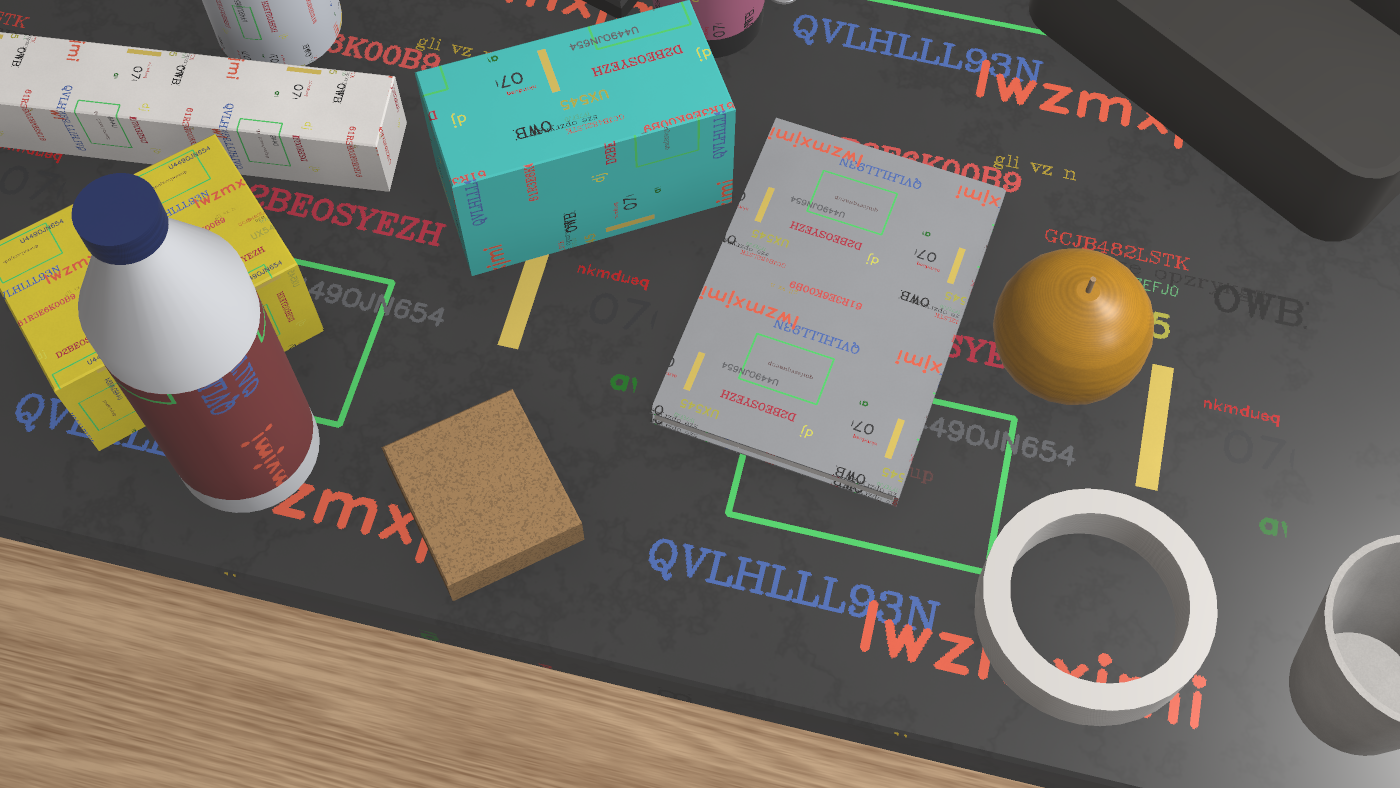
### I want to know how far the book near (830, 311) is from the camera. [meters] Answer in JSON.
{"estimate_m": 0.795}

### I want to know how far the box near (483, 494) is from the camera. [meters] Answer in JSON.
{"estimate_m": 0.742}

### I want to know how far the spot at (843, 322) is from the camera. [meters] Answer in JSON.
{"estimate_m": 0.792}

